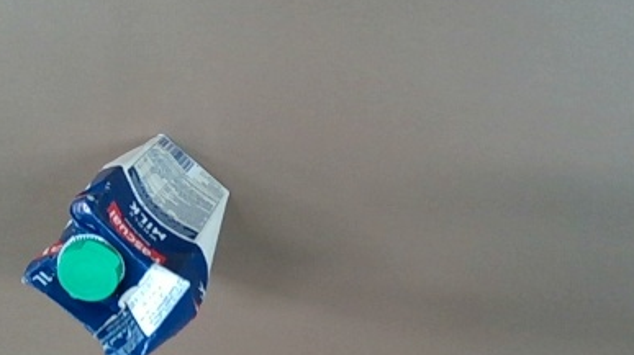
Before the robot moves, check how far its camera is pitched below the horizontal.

approximately 77°

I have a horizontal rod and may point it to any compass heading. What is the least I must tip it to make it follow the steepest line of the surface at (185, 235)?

approximately 79°

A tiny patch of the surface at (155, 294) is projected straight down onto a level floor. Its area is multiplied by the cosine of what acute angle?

approximately 8°

